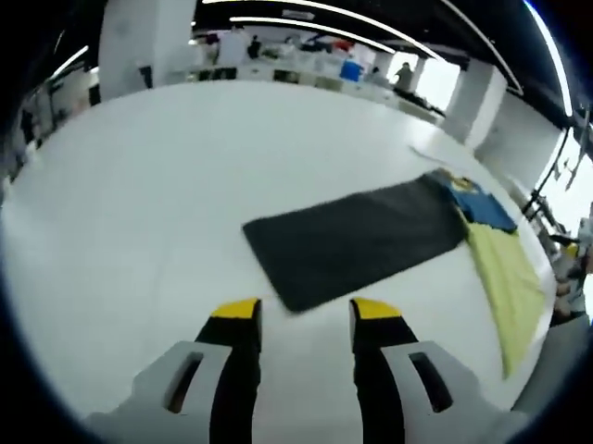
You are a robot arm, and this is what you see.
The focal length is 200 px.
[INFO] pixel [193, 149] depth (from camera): 25.6 centimetres
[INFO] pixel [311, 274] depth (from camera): 15.4 centimetres
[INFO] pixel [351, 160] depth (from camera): 30.9 centimetres
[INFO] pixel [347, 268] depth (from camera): 16.3 centimetres
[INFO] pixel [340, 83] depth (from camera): 191.3 centimetres
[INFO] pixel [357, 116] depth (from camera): 54.7 centimetres
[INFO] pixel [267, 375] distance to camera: 9.6 centimetres
